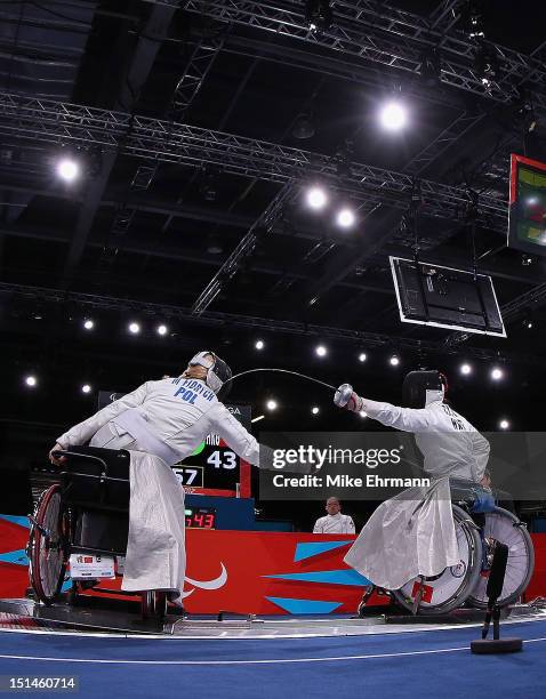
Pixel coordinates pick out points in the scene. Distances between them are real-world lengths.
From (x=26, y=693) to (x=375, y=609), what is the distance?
322 cm

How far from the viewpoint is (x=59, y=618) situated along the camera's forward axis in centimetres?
330

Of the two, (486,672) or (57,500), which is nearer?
(486,672)

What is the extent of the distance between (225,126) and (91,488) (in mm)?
7170

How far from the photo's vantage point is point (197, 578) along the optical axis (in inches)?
218

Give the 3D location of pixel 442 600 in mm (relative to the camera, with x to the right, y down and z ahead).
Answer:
(1070, 1582, 4312)

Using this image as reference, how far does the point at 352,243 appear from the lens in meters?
11.6

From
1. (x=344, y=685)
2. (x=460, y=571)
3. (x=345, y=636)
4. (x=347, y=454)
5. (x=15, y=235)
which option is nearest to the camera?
(x=344, y=685)

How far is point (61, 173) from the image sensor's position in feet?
29.3

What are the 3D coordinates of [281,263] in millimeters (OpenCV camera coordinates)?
(161, -1625, 12883)

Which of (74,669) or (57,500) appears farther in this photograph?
(57,500)

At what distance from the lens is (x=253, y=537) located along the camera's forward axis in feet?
18.6

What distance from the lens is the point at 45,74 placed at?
8.33m

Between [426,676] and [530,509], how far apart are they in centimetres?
1470

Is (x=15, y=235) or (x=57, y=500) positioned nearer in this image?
(x=57, y=500)

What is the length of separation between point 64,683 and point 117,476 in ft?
5.45

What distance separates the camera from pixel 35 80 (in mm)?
8422

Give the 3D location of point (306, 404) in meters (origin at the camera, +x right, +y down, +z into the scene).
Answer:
(0.88, 1.44, 17.78)

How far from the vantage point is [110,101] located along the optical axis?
28.8ft

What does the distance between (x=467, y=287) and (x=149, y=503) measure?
25.0 ft

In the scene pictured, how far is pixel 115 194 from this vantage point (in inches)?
402

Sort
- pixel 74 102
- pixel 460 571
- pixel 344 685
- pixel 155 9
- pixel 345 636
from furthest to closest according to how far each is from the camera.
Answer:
1. pixel 74 102
2. pixel 155 9
3. pixel 460 571
4. pixel 345 636
5. pixel 344 685

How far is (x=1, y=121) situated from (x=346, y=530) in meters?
6.95
